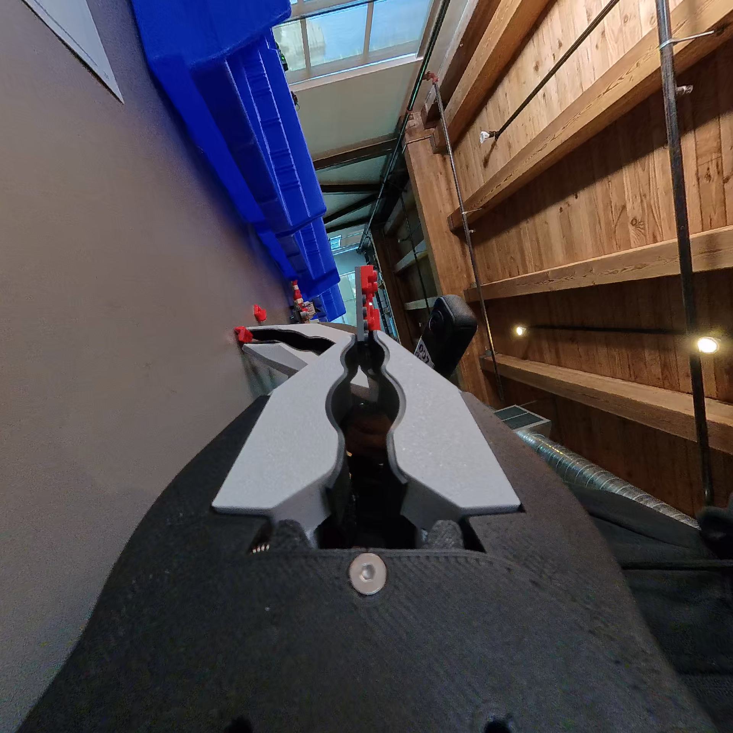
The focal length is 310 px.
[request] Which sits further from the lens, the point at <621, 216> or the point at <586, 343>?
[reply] The point at <586, 343>.
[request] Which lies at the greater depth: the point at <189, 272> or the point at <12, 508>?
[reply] My answer is the point at <189, 272>.
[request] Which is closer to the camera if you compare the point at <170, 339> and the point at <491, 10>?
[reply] The point at <170, 339> is closest.
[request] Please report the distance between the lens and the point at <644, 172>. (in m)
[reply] 2.32 meters, roughly.
